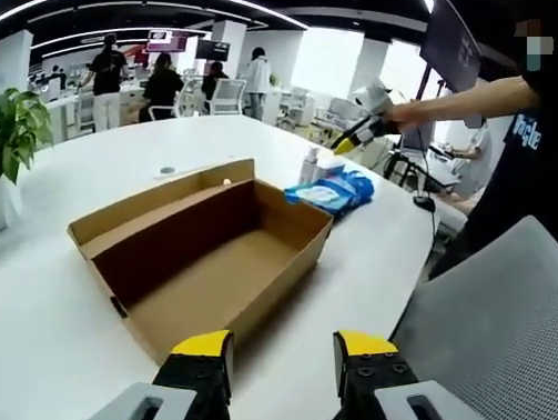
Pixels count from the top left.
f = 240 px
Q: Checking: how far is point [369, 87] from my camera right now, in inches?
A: About 16.8 inches.
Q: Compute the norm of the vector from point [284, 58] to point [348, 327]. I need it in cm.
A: About 620.5 centimetres.
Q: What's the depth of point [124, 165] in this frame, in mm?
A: About 542 millimetres.
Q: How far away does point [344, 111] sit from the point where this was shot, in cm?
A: About 421.9 centimetres.
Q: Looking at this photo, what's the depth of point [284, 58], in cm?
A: About 502.9 centimetres.
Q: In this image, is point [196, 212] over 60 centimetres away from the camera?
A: No.
